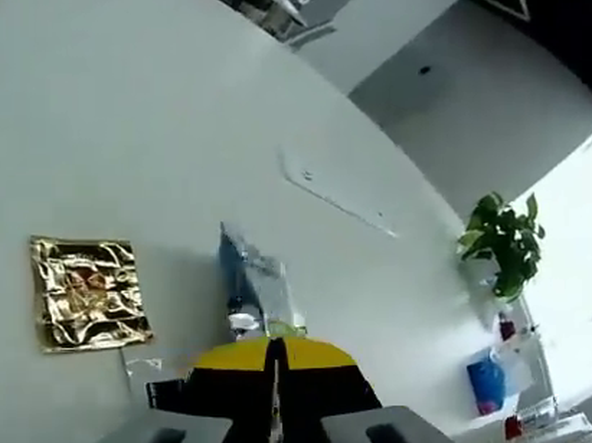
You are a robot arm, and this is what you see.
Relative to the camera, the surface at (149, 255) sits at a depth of 18.2 cm.
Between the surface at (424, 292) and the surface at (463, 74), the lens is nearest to the surface at (424, 292).
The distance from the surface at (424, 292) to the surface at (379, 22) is 263.5 cm.
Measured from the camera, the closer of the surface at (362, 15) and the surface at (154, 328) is the surface at (154, 328).
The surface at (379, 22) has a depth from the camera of 225.4 cm.
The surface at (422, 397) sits 33.6 cm from the camera.
